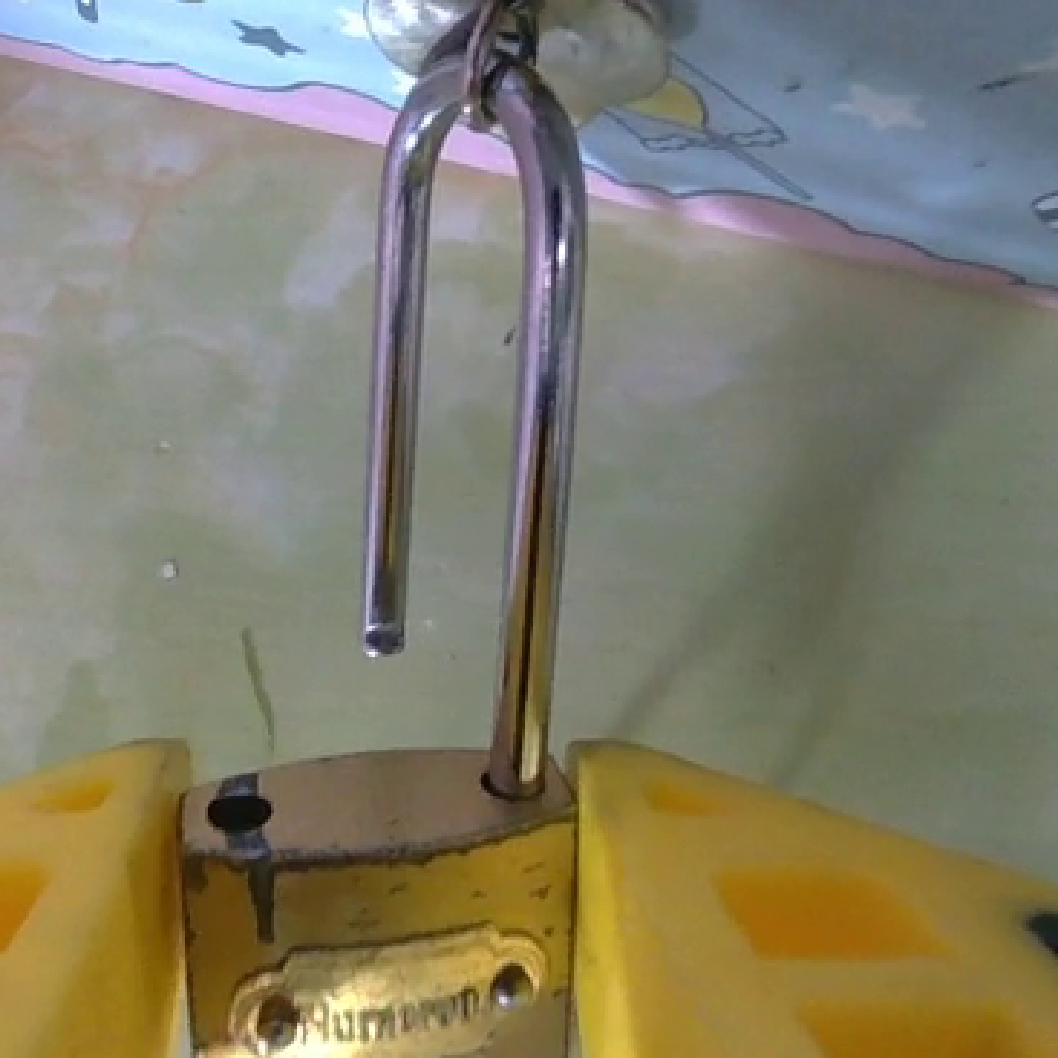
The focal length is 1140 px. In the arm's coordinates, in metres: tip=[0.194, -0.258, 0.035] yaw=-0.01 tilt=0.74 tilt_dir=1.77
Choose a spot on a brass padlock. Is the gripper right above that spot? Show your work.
Brass padlock: pixel (379, 898)
Going straight down, the gripper lands at: (376, 730)
Error right in the image ≈ 0.004 m
Error up in the image ≈ -0.009 m
Image right, in the arm's axes = (cos(yaw), sin(yaw)) = (cos(-0.01), sin(-0.01)) = (1.000, -0.010)
Image up, in the arm's axes = (-sin(yaw), cos(yaw)) = (0.010, 1.000)
Move = error right × image right + error up × image up = 0.004 × (1.000, -0.010) + (-0.009) × (0.010, 1.000) = (0.004, -0.009) m
Target = tip + move = (0.194, -0.258) + (0.004, -0.009) = (0.198, -0.267) m
Length of the move = √(0.004² + (-0.009)²) = 0.010 m
Lined up (within 0.02 m)? 0.010 < 0.02, so yes
